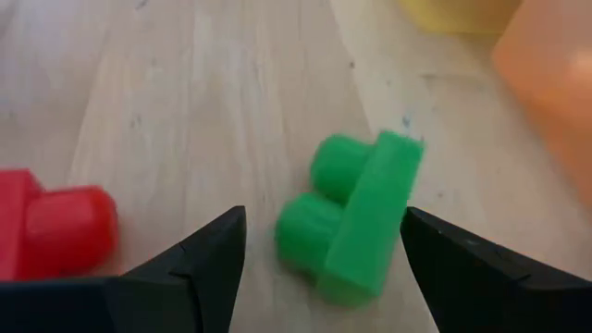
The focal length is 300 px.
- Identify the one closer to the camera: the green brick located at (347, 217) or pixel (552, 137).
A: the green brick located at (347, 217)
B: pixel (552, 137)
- A
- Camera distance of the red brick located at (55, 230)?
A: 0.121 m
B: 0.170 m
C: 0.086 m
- C
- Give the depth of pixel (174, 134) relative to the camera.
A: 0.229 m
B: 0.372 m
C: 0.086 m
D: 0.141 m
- D
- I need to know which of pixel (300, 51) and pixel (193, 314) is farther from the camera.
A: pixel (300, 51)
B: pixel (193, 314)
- A
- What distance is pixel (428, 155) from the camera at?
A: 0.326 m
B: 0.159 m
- B
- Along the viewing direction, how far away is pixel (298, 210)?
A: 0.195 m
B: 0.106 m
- B
